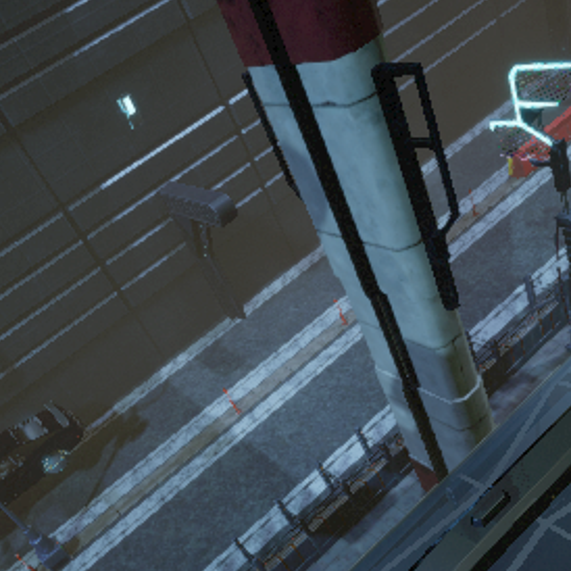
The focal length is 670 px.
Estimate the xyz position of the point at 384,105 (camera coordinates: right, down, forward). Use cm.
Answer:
(116, -200, 823)

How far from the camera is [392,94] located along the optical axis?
8126 millimetres

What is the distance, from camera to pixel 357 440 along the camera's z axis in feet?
52.1

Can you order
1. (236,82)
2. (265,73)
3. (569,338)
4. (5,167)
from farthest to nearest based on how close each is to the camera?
(236,82) → (5,167) → (569,338) → (265,73)

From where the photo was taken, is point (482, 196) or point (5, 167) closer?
point (5, 167)

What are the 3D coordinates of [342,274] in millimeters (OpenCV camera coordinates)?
(925, -96, 10860)

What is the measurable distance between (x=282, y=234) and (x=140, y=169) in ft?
18.6

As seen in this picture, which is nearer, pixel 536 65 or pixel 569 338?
pixel 536 65

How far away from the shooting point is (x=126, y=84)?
20.4 metres

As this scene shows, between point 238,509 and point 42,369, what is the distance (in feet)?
27.0

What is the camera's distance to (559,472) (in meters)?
6.85

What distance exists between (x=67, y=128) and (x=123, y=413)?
8.50 m

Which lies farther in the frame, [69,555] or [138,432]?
[138,432]

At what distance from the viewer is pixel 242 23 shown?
899cm

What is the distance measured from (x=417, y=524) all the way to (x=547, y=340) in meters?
5.89

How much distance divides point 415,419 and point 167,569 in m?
7.38

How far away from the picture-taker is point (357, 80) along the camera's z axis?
8125 mm

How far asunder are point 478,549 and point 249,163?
17.9 m

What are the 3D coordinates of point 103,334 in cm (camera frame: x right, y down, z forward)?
(-575, 170, 2129)

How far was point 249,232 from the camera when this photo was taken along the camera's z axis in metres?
23.5

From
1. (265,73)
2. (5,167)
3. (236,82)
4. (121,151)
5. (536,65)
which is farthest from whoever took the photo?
(236,82)

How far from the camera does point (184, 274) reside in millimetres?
22471

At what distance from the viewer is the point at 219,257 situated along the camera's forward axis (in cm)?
2309
